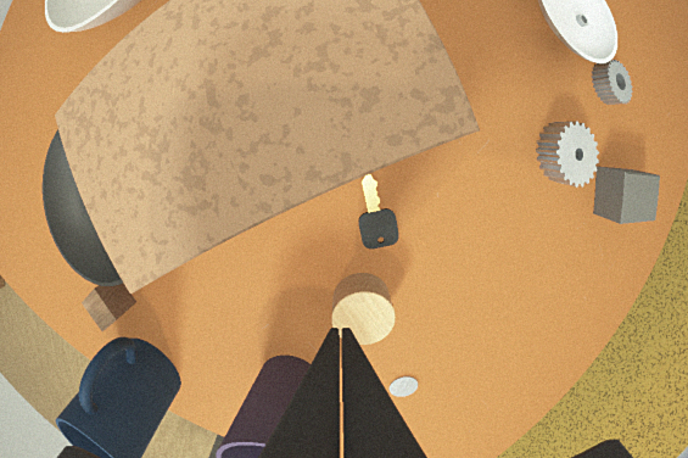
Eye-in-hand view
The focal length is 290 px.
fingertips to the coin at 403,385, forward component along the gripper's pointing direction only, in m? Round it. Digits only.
0.05
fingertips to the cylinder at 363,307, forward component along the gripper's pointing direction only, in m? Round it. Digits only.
0.02
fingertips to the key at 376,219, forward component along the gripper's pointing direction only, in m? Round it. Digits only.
0.04
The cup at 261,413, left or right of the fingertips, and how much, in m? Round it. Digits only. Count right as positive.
-0.05
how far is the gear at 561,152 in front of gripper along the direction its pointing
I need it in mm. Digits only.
15
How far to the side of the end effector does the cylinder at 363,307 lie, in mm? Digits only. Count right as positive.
13
